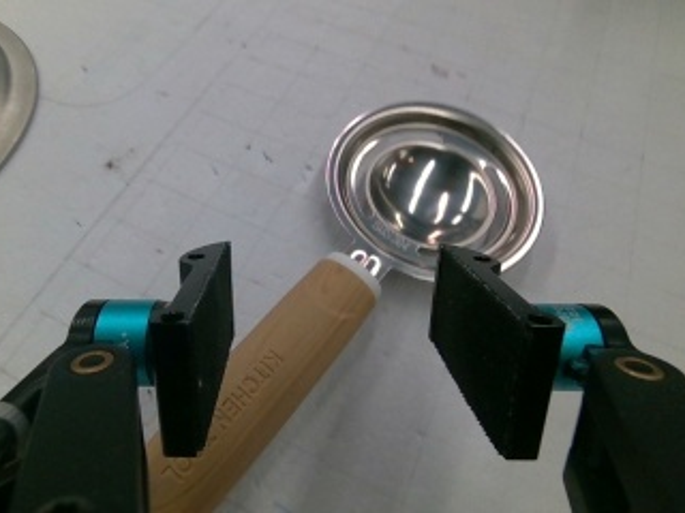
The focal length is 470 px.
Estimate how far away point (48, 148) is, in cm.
18.1
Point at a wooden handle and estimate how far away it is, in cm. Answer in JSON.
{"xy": [281, 358], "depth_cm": 12.3}
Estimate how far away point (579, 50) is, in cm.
22.0
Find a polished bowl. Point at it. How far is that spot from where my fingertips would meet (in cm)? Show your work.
Where the fingertips would meet: at (331, 283), depth: about 11.2 cm
Polished bowl: at (431, 176), depth: about 16.6 cm
Ahead = object depth - fingertip depth = 16.6 - 11.2 = 5.4 cm
Right of the fingertips: about 4.1 cm
Down from the fingertips: about -3.5 cm
Straight-line distance = sqrt(ahead^2 + right^2 + down^2) = sqrt(5.4^2 + 4.1^2 + (-3.5)^2) = 7.6 cm
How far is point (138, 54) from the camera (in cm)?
21.3
